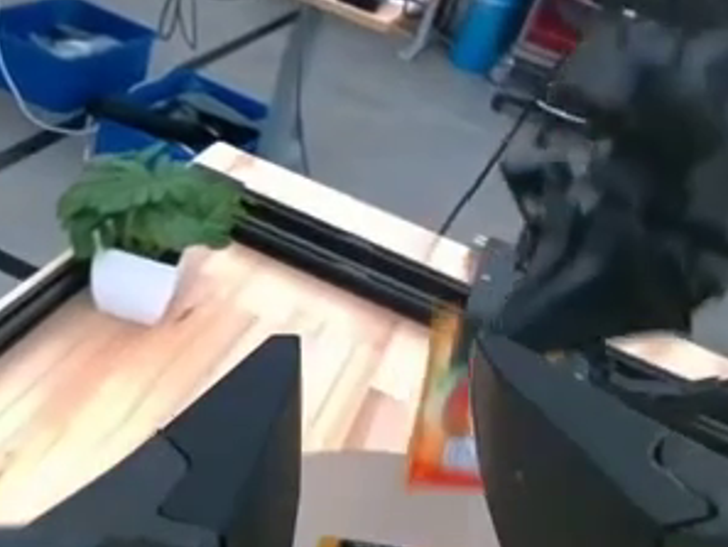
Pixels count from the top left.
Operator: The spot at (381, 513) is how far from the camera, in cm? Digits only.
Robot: 55.6
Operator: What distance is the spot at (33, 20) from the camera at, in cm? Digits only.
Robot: 273.8
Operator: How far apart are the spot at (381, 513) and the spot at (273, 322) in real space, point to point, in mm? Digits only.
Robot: 205
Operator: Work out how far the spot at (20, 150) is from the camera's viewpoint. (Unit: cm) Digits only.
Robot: 236.2
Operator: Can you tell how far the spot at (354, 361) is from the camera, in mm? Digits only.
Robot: 683
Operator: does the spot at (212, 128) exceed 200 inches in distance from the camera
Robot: Nope
